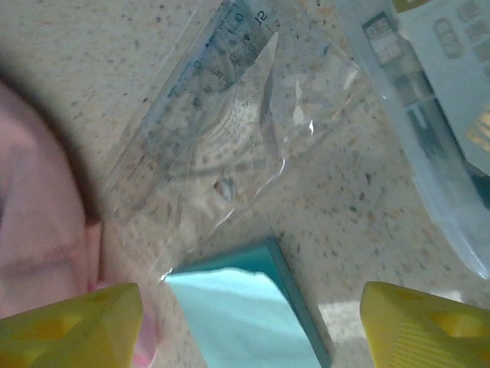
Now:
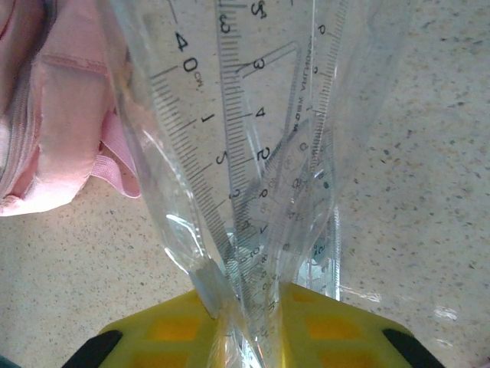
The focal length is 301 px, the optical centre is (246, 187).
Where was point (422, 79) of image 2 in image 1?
[351, 111]
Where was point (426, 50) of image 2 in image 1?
[340, 78]
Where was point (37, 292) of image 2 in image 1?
out of view
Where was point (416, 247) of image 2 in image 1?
hidden
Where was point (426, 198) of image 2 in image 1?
[430, 251]
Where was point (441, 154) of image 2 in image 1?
[420, 190]
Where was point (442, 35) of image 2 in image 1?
[349, 54]
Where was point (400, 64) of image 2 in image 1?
[318, 105]
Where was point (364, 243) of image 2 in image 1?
hidden
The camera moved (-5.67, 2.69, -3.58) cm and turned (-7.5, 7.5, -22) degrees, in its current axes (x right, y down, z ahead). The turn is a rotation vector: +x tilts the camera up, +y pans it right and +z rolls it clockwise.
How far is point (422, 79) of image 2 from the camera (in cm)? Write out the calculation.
In image 1: (351, 111)
Lens distortion: small
Without the rotation = (351, 111) rotated by (7.5, -7.5, 22) degrees = (340, 110)
Shift in x = 340 - 422 = -82 px
Pixels from centre = 340 - 246 = 94 px
Depth = (focal length * move right - pixels from centre * move ahead) / shift = (301 * (-5.67) - 94 * (-3.58)) / (-82) = (-1706.67 - (-336.52)) / (-82) = -1370.15 / (-82) = 16.7 cm
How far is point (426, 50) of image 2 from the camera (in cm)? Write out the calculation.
In image 1: (340, 78)
Lens distortion: small
Without the rotation = (340, 78) rotated by (7.5, -7.5, 22) degrees = (344, 75)
Shift in x = 344 - 426 = -82 px
Pixels from centre = 344 - 246 = 98 px
Depth = (focal length * move right - pixels from centre * move ahead) / shift = (301 * (-5.67) - 98 * (-3.58)) / (-82) = (-1706.67 - (-350.84)) / (-82) = -1355.83 / (-82) = 16.5 cm
